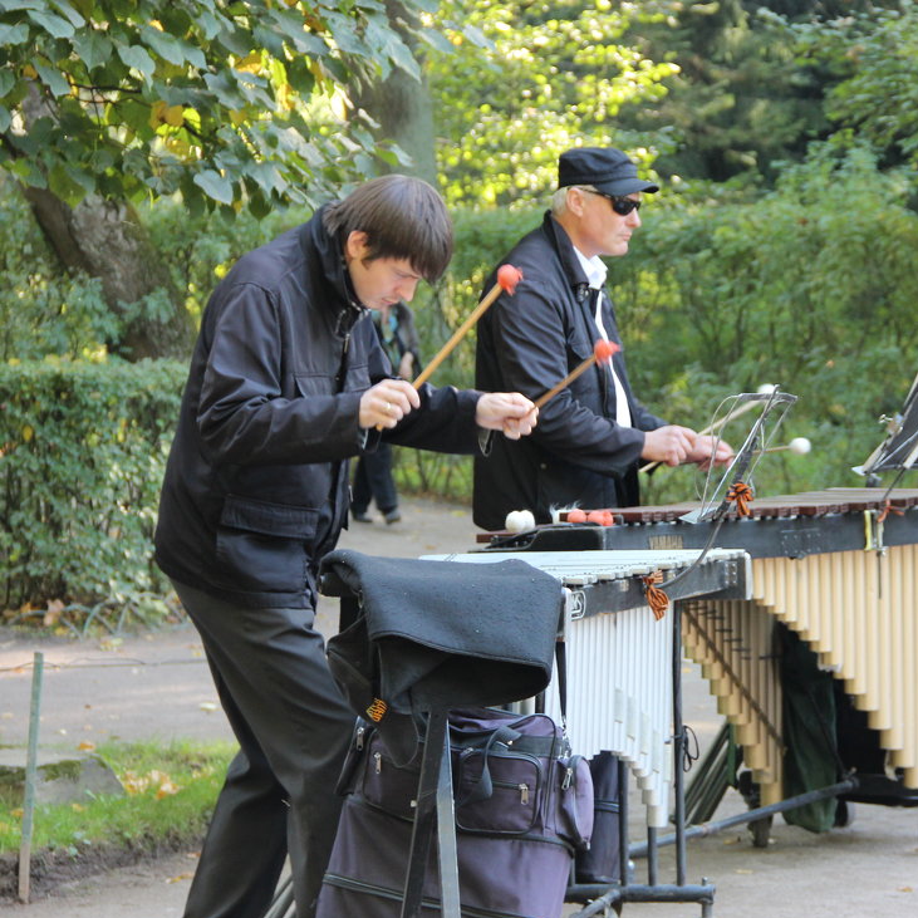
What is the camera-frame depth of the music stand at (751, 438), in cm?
930.5
